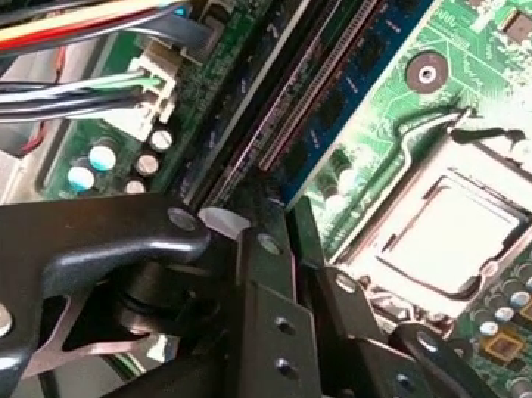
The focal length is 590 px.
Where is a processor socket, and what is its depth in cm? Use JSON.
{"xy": [467, 213], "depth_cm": 18.0}
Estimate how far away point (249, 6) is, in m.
0.152
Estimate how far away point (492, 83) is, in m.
0.164
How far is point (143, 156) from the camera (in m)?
0.167
